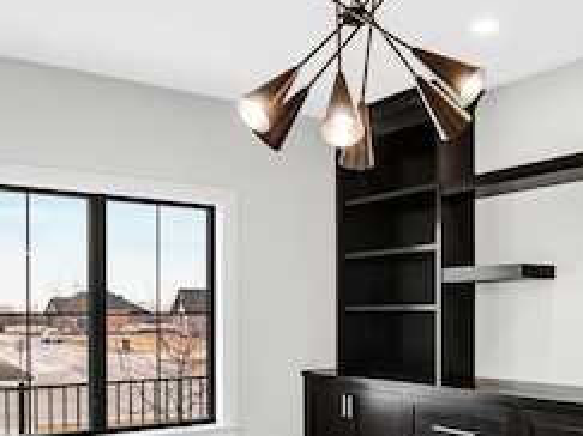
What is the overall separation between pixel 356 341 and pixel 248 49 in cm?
220

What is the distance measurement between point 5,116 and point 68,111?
0.34m

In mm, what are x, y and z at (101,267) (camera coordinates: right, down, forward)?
(-1112, 307, 4732)

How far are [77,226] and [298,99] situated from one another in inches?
97.5

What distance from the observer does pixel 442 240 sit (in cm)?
468

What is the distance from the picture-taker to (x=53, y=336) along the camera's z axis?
4.56 metres

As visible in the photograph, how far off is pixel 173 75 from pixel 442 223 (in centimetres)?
179

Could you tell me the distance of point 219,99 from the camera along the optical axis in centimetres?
519

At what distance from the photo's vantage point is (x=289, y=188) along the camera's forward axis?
542cm

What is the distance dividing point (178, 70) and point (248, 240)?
119 centimetres

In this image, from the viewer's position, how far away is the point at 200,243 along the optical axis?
17.0 feet

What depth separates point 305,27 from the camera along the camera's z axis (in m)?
3.93

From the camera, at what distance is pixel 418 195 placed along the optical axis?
5291 millimetres

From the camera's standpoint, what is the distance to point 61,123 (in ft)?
15.1

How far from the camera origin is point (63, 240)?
4.66 m

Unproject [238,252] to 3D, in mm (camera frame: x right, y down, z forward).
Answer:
(-334, 241, 5147)

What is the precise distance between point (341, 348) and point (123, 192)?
1.81 m

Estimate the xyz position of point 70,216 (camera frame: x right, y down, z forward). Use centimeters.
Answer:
(-127, 1, 470)
